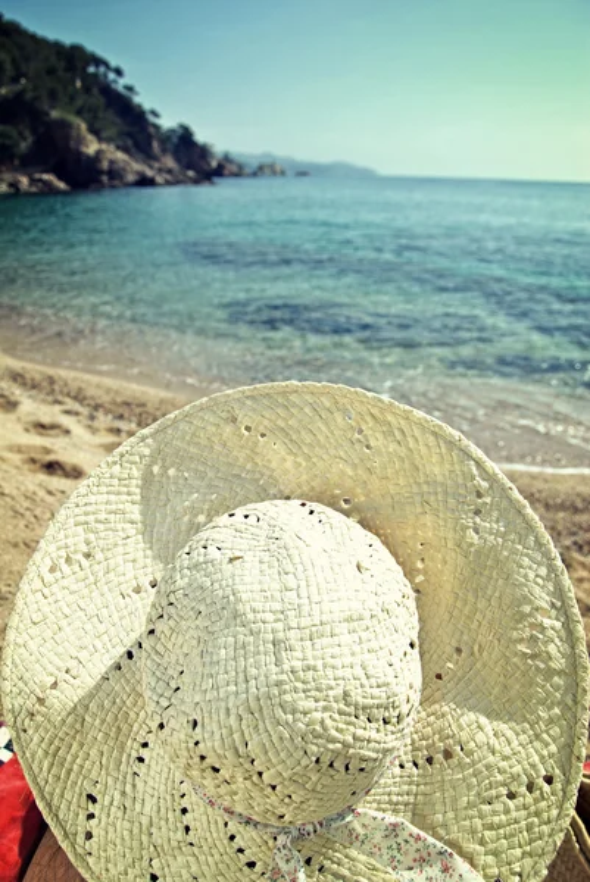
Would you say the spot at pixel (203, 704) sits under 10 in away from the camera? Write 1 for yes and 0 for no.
0
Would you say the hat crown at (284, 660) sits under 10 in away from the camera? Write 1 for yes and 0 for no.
0
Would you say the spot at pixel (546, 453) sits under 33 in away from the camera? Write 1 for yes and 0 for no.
1
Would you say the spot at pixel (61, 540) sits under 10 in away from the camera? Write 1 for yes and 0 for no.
0
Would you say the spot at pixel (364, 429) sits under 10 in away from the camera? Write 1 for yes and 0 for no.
0
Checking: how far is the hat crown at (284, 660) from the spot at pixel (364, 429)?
Approx. 6.0 in.
